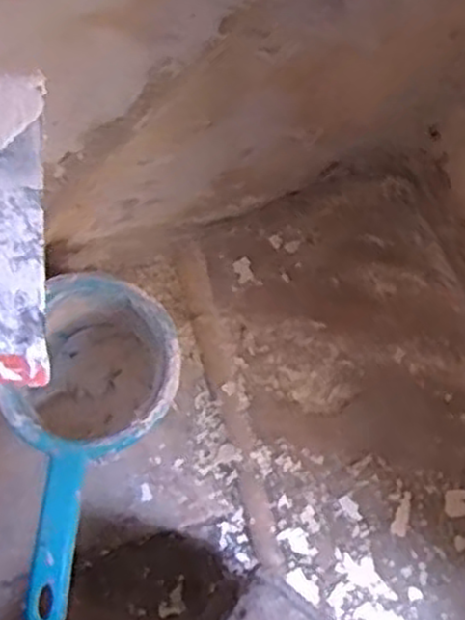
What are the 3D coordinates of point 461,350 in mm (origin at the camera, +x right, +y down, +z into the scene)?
(209, 35, 723)

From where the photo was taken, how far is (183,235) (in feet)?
2.461

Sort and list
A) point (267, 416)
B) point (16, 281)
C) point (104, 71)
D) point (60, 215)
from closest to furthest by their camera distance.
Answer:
point (16, 281) → point (104, 71) → point (60, 215) → point (267, 416)

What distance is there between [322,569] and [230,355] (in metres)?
0.195

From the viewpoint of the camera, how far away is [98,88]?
48.7 cm

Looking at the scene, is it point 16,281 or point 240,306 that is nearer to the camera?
point 16,281

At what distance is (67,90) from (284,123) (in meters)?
0.201

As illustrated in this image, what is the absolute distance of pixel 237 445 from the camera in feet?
2.304

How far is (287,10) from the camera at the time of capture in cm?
45.8

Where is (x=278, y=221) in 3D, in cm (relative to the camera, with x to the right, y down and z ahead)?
(4.5, -8.8, 74.9)

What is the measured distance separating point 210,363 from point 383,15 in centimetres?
35.5

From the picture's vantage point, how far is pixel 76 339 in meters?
0.720

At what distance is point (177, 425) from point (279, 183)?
0.244m

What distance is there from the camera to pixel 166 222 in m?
0.732

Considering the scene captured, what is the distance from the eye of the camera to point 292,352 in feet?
2.369

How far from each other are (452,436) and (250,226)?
0.265 m

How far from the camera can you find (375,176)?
75.1 cm

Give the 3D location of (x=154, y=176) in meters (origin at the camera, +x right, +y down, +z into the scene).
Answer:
(-0.066, -0.114, 0.638)

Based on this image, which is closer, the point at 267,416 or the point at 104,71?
the point at 104,71

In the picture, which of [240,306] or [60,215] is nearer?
[60,215]

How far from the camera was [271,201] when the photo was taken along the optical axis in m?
0.746

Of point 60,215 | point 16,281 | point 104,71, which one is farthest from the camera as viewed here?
point 60,215

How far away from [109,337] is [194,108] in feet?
0.881
